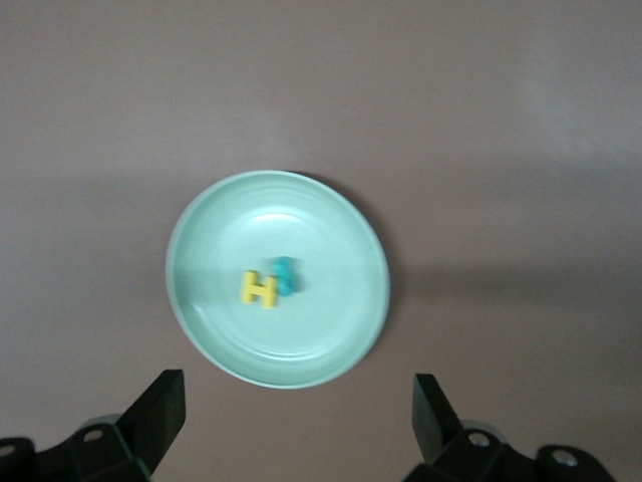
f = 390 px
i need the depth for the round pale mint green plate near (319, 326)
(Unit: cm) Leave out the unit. 36.2
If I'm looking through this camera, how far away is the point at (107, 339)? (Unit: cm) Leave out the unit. 41.6
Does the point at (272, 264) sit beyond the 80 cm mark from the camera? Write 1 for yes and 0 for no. 0
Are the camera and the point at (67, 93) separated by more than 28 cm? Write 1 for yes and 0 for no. 1
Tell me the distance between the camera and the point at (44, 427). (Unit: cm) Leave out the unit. 45.3
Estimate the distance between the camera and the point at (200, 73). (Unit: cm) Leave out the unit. 34.5
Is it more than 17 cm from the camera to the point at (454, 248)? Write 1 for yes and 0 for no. 1
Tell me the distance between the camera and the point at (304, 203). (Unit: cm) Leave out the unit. 34.0
